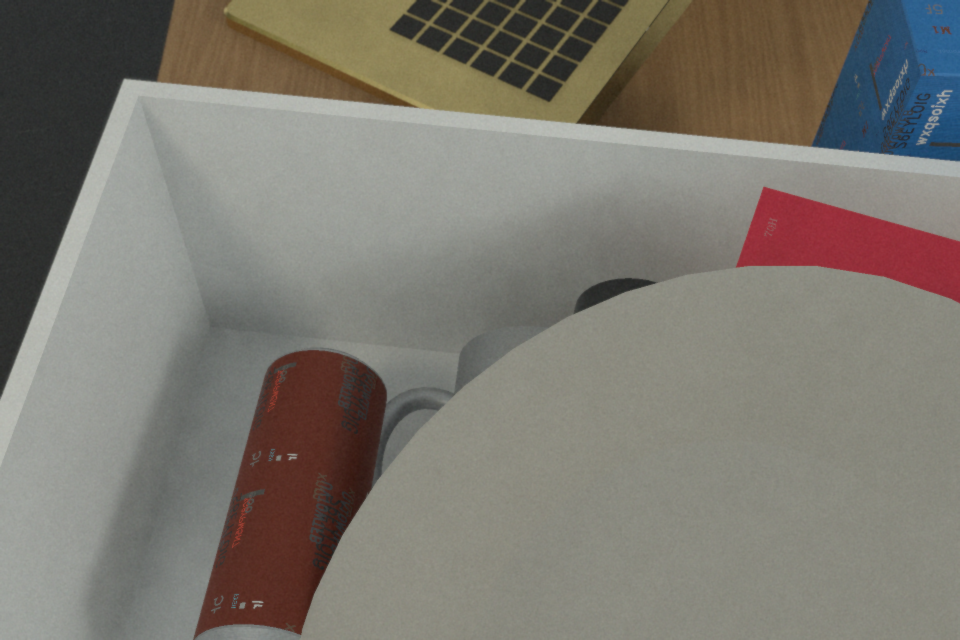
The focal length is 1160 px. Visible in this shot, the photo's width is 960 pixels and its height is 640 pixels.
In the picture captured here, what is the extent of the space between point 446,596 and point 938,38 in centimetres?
27.6

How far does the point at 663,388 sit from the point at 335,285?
0.20 m

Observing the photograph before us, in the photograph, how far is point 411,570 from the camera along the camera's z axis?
403 mm

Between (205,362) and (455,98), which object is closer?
(205,362)

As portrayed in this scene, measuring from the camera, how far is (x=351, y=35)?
0.70 m

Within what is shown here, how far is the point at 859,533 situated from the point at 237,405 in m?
0.33

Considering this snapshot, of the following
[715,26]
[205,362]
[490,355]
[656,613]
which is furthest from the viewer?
[715,26]

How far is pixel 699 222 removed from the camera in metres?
0.48

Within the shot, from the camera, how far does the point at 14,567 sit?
1.257 feet

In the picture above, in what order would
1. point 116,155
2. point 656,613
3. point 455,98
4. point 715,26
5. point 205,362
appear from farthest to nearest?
point 715,26, point 455,98, point 205,362, point 116,155, point 656,613

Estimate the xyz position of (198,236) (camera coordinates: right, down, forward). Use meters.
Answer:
(-0.128, -0.038, 0.527)

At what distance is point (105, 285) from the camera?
17.28 inches

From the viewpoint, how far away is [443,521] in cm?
40.9

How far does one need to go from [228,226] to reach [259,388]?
3.69 inches

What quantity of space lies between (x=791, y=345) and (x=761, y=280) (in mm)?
25

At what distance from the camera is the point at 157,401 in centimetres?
51.8

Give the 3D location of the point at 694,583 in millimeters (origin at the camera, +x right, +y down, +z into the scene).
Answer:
(66, 81, 354)

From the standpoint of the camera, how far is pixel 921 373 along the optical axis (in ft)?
1.12

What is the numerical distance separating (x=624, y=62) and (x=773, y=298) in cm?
21.2

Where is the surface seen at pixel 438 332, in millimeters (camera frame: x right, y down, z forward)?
(-21, 6, 573)

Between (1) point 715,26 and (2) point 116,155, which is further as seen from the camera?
(1) point 715,26

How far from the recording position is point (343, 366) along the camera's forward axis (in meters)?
0.47
